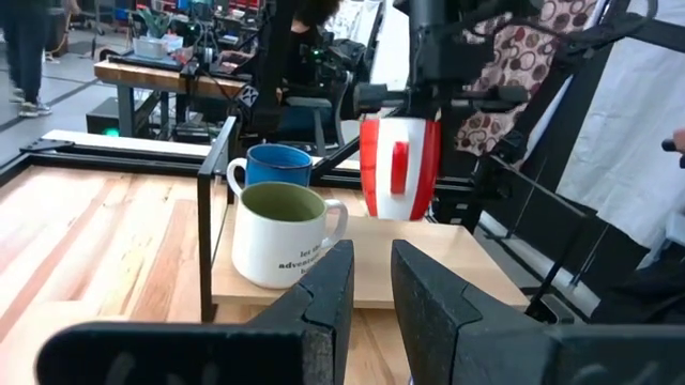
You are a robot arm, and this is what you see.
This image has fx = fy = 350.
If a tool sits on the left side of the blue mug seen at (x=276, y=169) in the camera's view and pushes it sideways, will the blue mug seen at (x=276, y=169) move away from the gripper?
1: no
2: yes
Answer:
1: no
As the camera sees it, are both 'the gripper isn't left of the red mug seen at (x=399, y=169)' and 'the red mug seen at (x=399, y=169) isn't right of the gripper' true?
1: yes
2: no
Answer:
2: no
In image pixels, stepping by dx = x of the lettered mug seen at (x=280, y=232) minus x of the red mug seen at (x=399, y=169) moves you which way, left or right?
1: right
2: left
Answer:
2: left
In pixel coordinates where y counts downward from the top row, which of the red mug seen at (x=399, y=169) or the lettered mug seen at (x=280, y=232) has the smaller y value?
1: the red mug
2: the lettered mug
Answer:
1: the red mug
